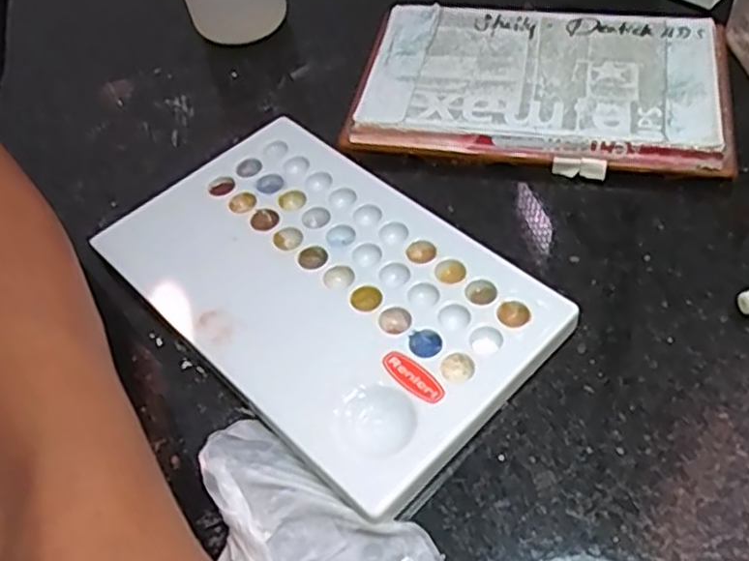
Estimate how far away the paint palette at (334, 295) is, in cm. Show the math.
Opposite edges: (207, 162), (482, 428)
Real size ~ 13.2 cm
Size in the image = sqrt((482 - 207)**2 + (428 - 162)**2) = 383 px
Focal length ~ 710 px
Depth = focal length * real size / size in the image = 710 * 13.2 / 383 = 24.5 cm
